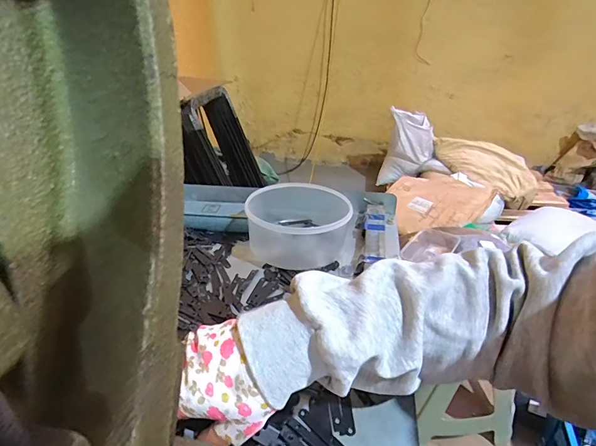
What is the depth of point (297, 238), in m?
0.518
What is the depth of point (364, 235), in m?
0.550
